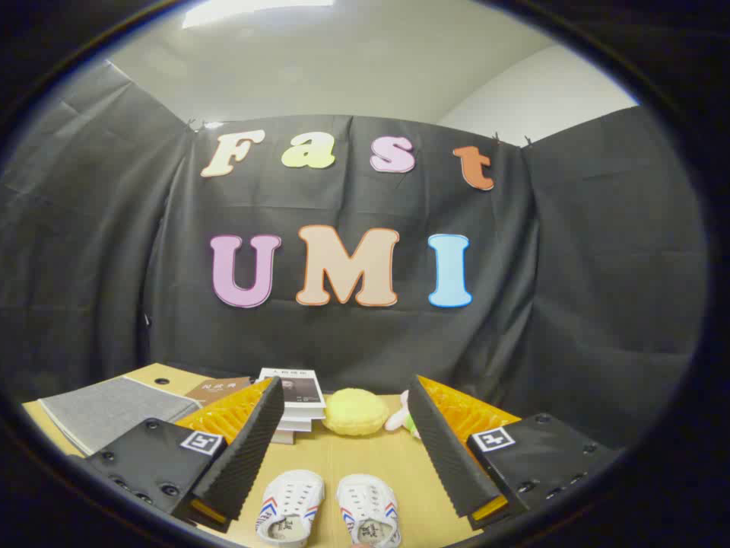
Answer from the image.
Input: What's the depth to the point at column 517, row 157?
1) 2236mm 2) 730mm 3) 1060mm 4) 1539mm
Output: 3)
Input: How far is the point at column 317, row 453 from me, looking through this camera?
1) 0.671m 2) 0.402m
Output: 2)
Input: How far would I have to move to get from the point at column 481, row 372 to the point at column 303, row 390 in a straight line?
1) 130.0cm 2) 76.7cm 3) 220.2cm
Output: 2)
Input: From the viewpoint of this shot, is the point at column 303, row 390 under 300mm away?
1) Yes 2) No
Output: 2)
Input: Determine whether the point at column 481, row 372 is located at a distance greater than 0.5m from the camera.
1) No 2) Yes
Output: 2)
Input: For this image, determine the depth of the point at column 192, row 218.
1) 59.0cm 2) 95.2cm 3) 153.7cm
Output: 2)
